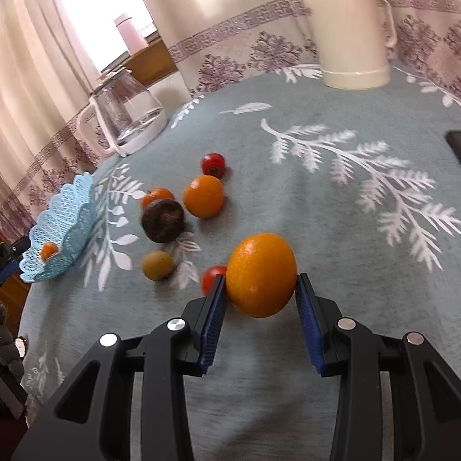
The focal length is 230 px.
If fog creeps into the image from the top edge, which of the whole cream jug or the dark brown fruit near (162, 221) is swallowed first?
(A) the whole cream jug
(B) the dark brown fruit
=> A
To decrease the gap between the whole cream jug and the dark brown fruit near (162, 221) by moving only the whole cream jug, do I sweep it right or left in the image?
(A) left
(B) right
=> A
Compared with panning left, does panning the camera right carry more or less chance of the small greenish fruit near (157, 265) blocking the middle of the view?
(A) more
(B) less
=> B
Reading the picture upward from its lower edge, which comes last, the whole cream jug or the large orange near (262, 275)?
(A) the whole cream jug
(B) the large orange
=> A
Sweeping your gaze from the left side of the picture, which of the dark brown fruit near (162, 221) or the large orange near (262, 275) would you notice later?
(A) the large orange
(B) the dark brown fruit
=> A
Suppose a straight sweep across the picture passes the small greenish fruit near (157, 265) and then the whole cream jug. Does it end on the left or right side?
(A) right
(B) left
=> A
